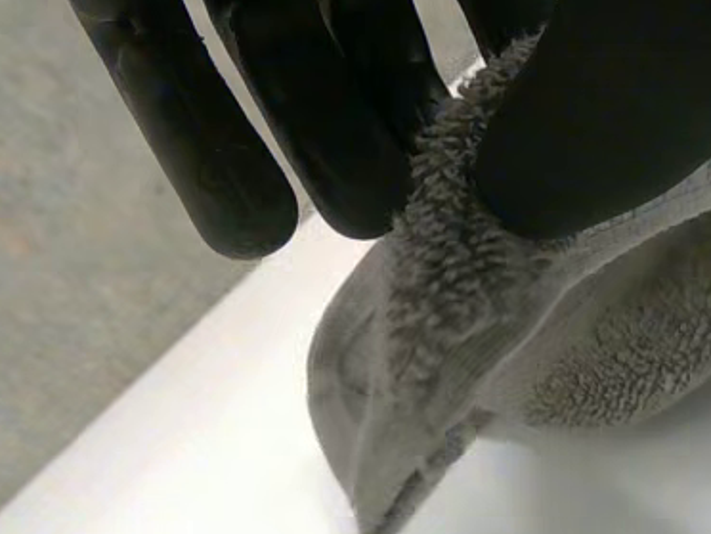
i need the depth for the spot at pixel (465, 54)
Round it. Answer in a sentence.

The camera sees the spot at pixel (465, 54) at a depth of 69 cm.

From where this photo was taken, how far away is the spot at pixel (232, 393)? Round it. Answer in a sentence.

Looking through the camera, the spot at pixel (232, 393) is about 52 cm away.

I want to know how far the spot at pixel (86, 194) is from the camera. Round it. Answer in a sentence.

The spot at pixel (86, 194) is at a depth of 60 cm.

